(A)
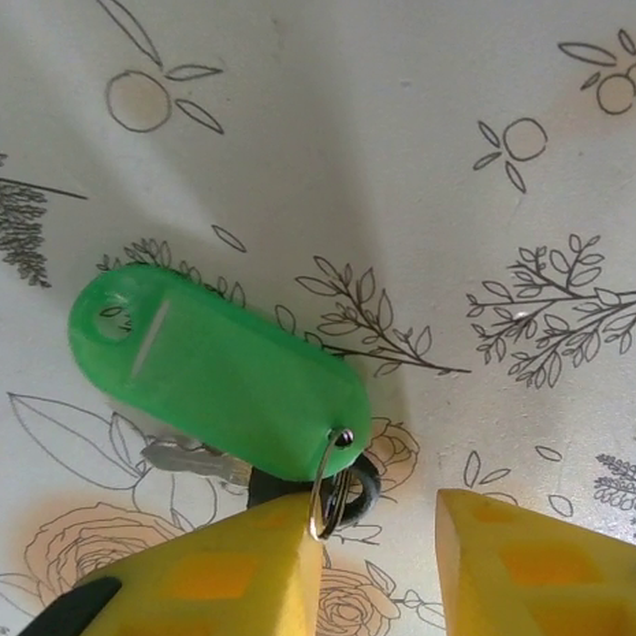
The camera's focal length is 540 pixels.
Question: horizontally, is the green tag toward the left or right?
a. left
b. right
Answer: a. left

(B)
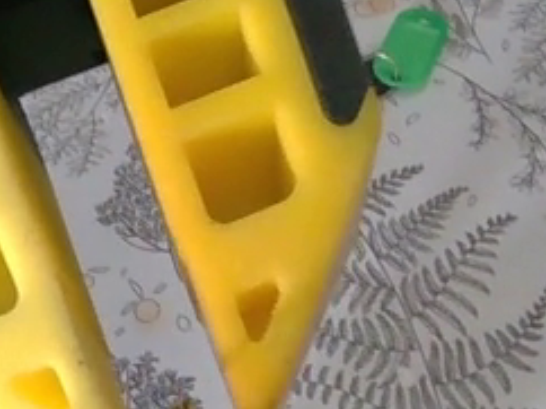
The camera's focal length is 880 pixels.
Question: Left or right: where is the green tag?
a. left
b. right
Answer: b. right

